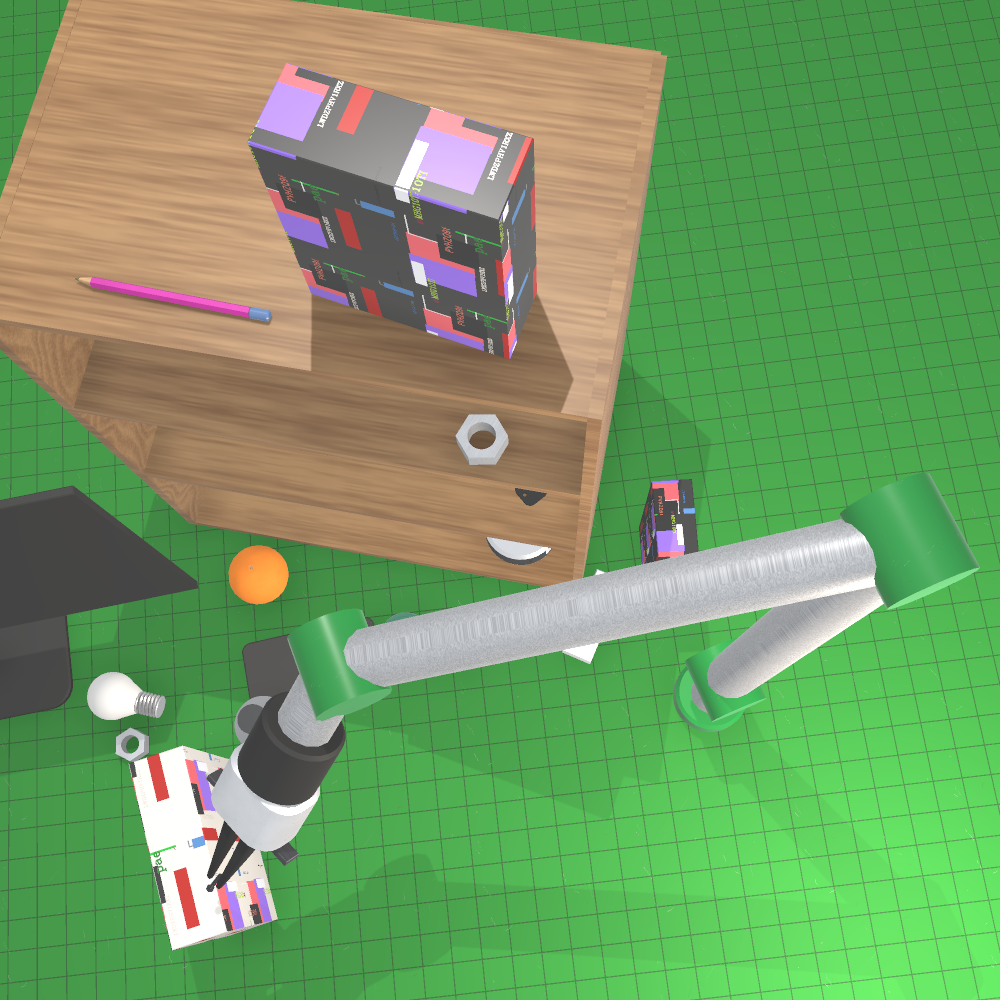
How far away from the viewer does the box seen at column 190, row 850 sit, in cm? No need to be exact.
111 cm

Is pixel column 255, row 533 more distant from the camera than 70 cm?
yes

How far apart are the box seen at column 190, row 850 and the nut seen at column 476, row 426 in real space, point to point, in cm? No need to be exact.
48 cm

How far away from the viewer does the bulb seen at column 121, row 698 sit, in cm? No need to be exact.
132 cm

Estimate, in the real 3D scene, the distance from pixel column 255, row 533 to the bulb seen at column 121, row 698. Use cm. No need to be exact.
24 cm

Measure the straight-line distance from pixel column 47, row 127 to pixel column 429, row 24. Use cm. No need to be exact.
30 cm

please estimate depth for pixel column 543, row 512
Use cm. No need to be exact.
121 cm

